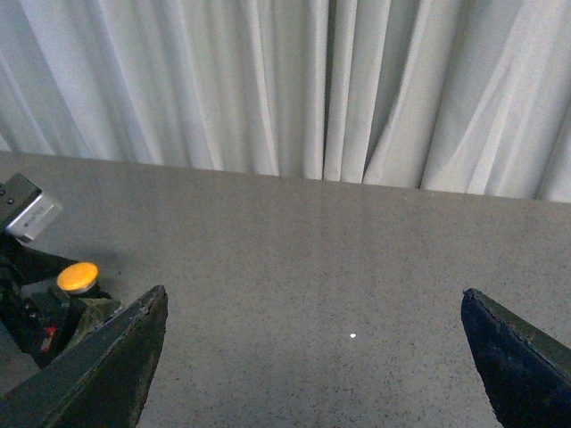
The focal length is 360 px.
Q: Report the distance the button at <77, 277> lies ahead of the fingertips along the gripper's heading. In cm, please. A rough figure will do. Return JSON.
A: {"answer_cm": 20}
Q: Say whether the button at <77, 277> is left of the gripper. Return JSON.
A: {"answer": true}
